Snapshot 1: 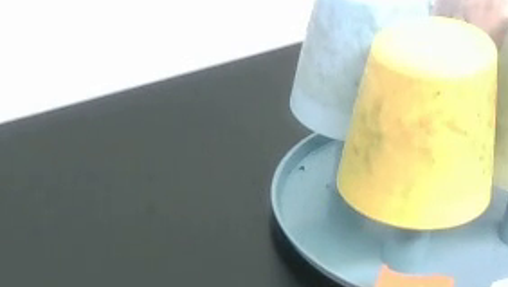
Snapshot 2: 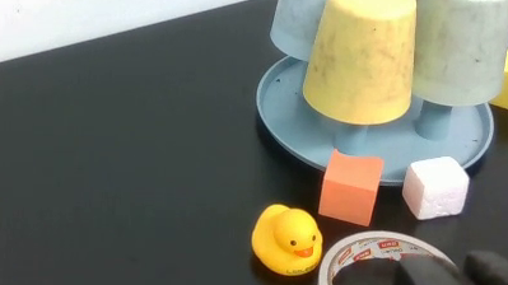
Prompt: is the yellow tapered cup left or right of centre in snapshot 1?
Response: Right.

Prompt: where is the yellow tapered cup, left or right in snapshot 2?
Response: Right.

